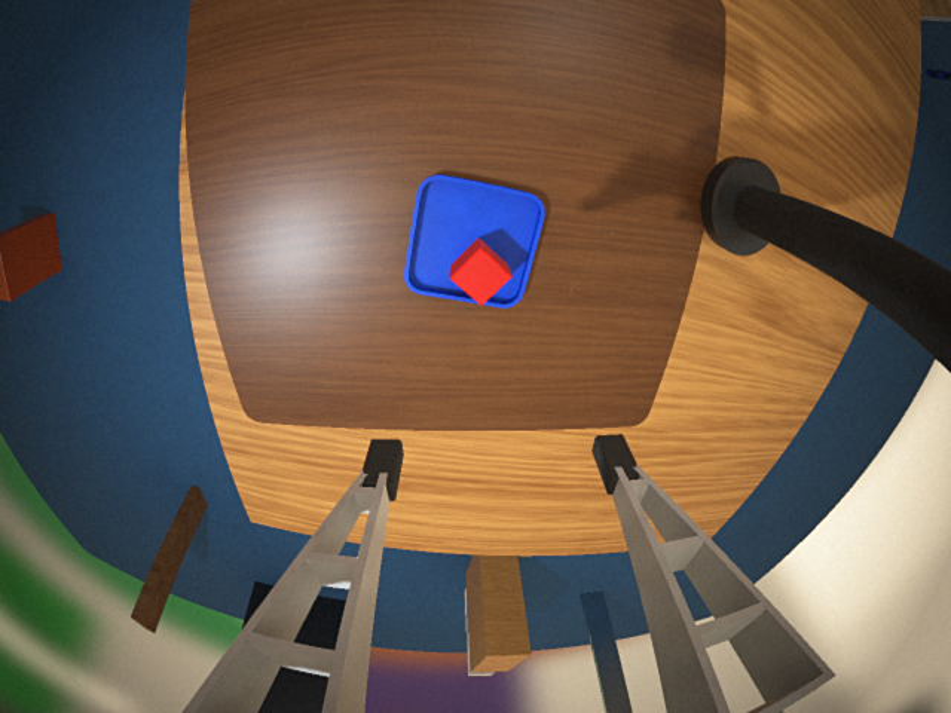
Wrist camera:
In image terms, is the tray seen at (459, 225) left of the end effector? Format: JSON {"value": true}
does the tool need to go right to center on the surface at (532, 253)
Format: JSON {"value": true}
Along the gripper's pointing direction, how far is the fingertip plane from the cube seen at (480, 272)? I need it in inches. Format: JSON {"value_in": 6.4}
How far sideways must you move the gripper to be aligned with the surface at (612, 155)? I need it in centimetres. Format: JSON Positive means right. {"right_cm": 10.1}
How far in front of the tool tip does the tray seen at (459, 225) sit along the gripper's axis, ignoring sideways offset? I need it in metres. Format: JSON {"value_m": 0.193}
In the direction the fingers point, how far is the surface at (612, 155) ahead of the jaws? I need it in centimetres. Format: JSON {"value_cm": 19.7}
